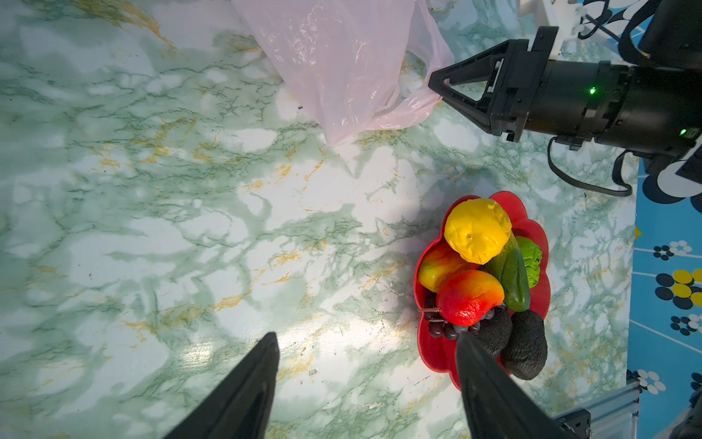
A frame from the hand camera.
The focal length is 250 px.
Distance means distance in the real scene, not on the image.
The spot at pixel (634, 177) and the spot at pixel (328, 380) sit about 804 millimeters from each other.
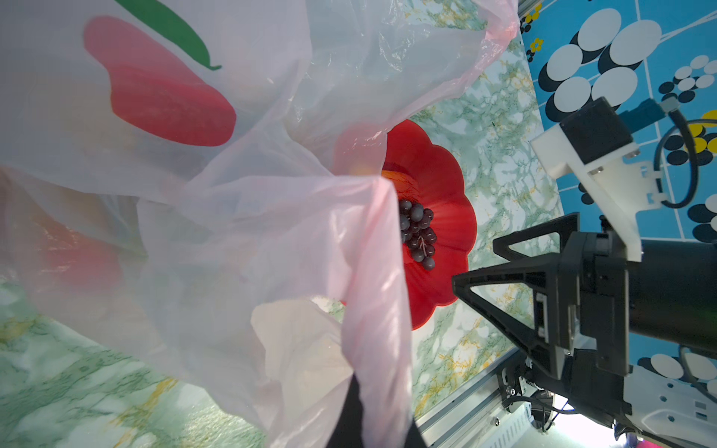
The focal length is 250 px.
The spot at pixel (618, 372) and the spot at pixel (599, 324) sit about 24 millimeters from each other.
